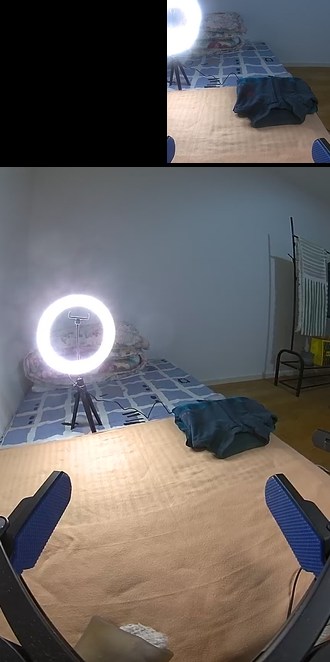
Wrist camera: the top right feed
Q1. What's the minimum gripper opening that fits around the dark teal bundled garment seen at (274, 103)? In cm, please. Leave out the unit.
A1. 29.8

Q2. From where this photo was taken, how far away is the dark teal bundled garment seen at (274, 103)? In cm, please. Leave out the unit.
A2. 56.9

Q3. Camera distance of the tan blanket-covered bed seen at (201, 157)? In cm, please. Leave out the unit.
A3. 43.3

